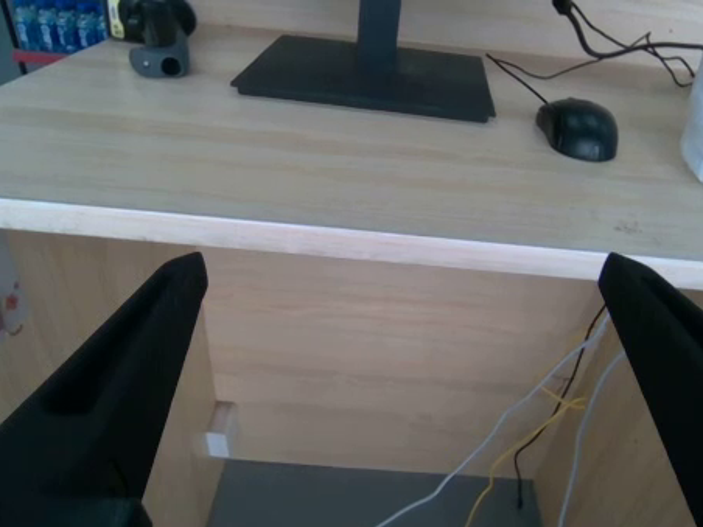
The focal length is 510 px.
lens-to-monitor stand distance: 457 mm.
depth at the mouse: 367 mm.
the monitor stand near 364,75 / the mouse near 579,126 distance: 196 mm.
the mouse physical width: 53 mm.
